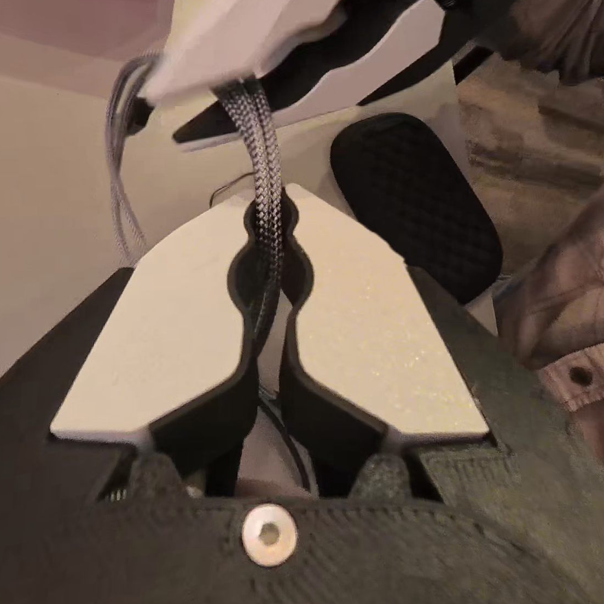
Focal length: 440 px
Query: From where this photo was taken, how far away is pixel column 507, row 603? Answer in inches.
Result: Around 2.0 inches.
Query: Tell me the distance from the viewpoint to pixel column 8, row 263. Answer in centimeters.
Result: Depth: 25.5 centimeters.
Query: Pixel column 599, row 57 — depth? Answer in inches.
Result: Pixel column 599, row 57 sits about 14.0 inches away.
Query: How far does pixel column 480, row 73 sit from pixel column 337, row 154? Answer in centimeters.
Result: Around 176.4 centimeters, point to point.
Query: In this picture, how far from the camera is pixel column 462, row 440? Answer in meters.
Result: It's about 0.068 meters away.
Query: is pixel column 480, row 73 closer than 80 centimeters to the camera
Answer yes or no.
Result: no
